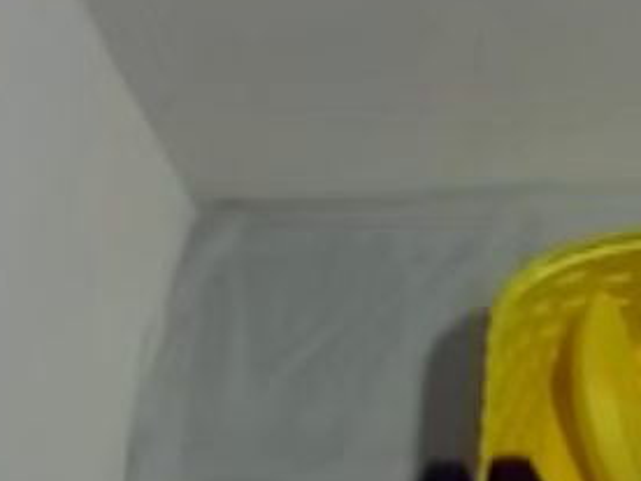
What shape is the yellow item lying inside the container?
Long and curved
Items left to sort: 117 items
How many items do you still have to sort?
There are 117 items left to sort.
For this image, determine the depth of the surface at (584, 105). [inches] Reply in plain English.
Along the camera's viewing axis, the surface at (584, 105) is 22.4 inches out.
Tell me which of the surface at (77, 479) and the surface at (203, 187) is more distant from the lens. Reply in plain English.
Of the surface at (77, 479) and the surface at (203, 187), the camera is farther from the surface at (203, 187).
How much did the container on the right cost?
I can't tell its price from the photo.
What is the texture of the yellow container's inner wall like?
Woven-looking or perforated pattern
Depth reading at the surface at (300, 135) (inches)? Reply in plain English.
The image puts the surface at (300, 135) at a depth of 25.3 inches.
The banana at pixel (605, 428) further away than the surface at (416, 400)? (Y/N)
N
